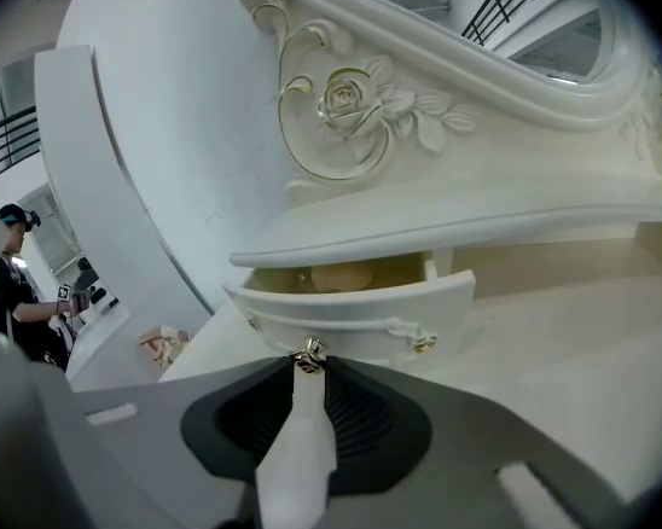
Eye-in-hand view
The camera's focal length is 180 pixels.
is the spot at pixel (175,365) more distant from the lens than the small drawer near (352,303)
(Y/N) Y
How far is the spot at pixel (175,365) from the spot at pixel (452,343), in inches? Straight line: 12 in.
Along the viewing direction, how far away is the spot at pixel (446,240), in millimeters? I'd estimate 91 mm.
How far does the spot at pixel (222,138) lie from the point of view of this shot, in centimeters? 27 cm from the camera.
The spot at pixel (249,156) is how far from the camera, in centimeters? I'd estimate 28 cm.
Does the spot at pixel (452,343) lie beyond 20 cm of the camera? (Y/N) N
